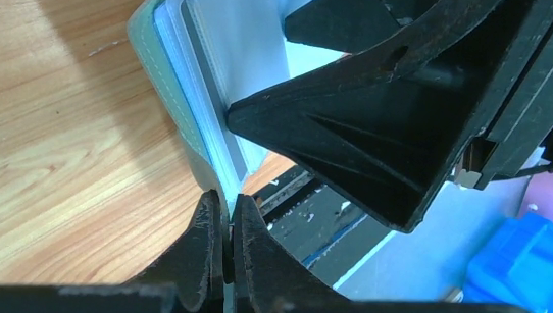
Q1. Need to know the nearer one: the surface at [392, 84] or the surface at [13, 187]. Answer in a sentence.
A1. The surface at [392, 84] is the nearer one.

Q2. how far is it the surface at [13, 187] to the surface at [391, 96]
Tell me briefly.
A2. Just about 140 millimetres.

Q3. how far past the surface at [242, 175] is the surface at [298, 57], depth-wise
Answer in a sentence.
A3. The gap is 45 millimetres.

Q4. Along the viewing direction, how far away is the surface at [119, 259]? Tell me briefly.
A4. 212 millimetres, roughly.

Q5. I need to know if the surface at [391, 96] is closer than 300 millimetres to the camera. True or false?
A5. true

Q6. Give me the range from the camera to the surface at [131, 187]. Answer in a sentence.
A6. Its depth is about 200 millimetres.

